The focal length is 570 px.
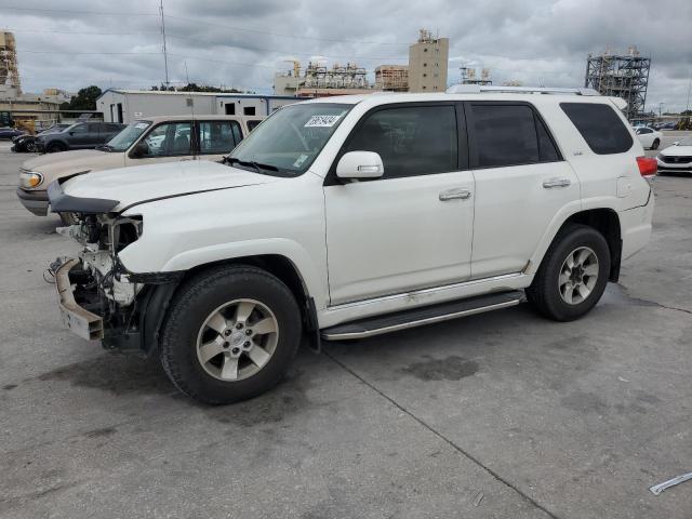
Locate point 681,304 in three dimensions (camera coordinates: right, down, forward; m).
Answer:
(3.32, 0.44, 5.66)

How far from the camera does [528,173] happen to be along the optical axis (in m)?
4.52

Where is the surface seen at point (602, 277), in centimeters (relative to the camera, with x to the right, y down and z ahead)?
(230, 16, 513)

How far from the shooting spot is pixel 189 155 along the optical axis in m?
8.86

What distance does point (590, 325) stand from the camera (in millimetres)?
5059

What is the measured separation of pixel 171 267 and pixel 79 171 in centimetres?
625

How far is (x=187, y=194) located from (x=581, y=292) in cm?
356

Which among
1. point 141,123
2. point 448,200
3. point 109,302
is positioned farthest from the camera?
point 141,123

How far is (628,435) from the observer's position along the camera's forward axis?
3.27m

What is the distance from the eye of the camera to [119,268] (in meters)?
3.23

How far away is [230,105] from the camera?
28688 millimetres

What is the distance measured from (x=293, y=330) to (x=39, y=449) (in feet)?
5.06

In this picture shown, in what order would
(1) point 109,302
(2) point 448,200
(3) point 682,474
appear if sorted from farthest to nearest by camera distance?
(2) point 448,200 > (1) point 109,302 > (3) point 682,474

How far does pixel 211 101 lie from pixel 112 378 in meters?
28.0

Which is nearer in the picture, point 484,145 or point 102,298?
point 102,298

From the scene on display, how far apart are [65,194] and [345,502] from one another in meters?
2.57

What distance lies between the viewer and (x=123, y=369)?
4.11 m

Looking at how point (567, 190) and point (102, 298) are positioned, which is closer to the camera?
point (102, 298)

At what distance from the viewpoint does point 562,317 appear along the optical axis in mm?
5031

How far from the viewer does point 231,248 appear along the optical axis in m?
3.32

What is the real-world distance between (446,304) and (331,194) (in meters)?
1.32

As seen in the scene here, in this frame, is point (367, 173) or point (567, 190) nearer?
point (367, 173)

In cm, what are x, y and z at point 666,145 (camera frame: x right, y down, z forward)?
(2183, -777, 3900)
